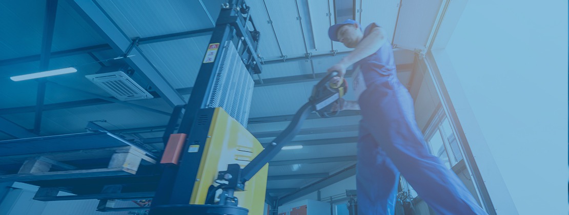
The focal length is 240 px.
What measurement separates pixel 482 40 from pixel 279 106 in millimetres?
4236

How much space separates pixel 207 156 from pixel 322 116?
79 centimetres

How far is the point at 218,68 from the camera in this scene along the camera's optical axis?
202 cm

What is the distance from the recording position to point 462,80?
2.67m

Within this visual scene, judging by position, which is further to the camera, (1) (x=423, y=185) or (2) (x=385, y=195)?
(2) (x=385, y=195)

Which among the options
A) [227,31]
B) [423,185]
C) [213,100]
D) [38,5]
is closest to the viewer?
[423,185]

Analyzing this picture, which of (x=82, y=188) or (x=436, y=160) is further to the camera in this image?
(x=82, y=188)

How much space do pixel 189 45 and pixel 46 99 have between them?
14.6 feet

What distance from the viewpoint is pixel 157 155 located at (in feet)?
5.65

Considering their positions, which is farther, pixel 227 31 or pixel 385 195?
pixel 227 31

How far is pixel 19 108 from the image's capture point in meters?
5.98

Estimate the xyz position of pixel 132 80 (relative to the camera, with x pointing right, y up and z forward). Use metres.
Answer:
(-2.68, 0.47, 4.20)

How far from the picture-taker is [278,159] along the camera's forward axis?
9.45m

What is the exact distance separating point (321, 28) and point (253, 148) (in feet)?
7.61

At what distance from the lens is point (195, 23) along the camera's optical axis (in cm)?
392

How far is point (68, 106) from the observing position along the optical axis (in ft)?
19.4

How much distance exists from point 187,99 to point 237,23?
3852mm

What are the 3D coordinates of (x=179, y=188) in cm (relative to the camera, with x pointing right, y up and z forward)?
(-58, -45, 132)

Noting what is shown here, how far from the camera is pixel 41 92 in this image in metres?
4.80

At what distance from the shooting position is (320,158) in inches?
365

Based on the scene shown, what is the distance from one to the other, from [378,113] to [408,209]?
4.41 m

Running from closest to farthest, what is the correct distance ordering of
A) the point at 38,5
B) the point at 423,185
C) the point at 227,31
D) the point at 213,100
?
1. the point at 423,185
2. the point at 213,100
3. the point at 227,31
4. the point at 38,5

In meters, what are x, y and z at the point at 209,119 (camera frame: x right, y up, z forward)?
(-0.48, -0.08, 1.55)
